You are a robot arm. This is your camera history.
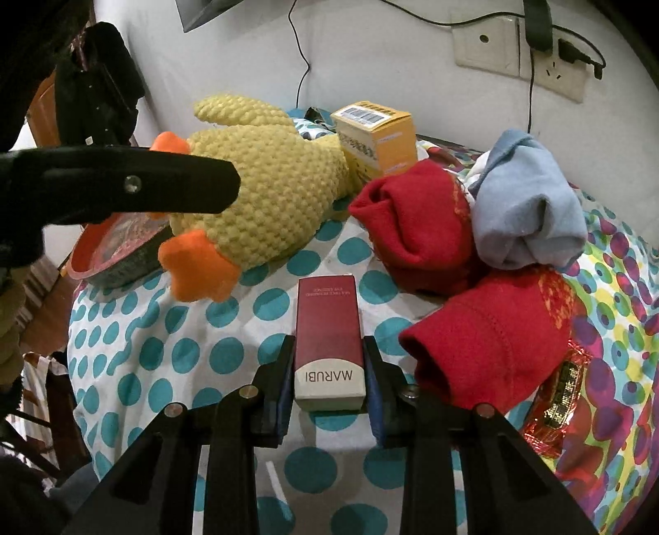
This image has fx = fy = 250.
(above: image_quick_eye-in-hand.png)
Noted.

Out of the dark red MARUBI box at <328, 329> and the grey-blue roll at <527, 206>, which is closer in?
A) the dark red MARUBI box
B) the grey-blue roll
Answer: B)
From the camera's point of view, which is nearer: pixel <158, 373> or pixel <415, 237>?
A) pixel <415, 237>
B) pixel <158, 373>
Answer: A)
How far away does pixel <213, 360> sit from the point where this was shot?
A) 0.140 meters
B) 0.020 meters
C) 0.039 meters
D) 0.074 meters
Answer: A)
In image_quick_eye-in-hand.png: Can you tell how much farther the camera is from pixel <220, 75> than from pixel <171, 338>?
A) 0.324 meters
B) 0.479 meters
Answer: A)
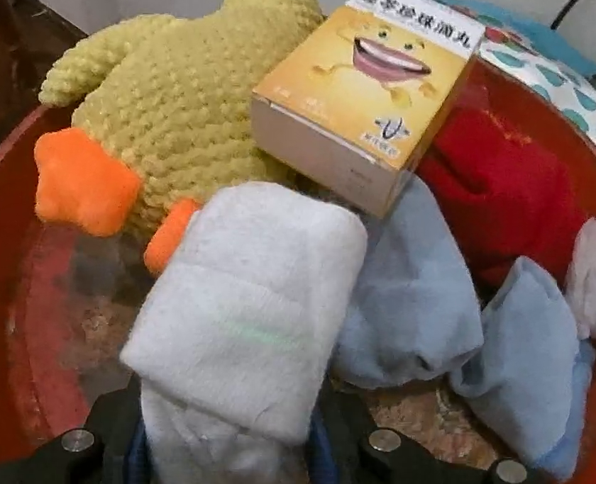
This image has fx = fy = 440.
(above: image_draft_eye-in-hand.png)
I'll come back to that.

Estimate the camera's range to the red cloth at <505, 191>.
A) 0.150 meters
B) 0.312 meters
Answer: A)
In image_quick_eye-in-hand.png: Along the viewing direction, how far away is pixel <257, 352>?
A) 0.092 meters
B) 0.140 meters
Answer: B)
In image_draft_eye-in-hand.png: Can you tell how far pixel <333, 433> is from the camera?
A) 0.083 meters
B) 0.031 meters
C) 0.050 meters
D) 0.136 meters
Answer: A)
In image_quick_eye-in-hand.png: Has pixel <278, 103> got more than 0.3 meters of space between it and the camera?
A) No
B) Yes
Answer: B)
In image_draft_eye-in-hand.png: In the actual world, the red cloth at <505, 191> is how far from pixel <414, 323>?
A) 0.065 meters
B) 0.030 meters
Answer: A)
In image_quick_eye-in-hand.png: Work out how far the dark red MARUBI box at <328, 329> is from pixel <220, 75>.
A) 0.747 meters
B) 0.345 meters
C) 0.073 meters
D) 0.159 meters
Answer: A)
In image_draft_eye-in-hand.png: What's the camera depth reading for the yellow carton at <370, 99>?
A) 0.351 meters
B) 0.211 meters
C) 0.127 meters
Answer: C)
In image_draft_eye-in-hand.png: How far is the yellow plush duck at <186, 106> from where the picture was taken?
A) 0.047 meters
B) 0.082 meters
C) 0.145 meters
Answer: C)
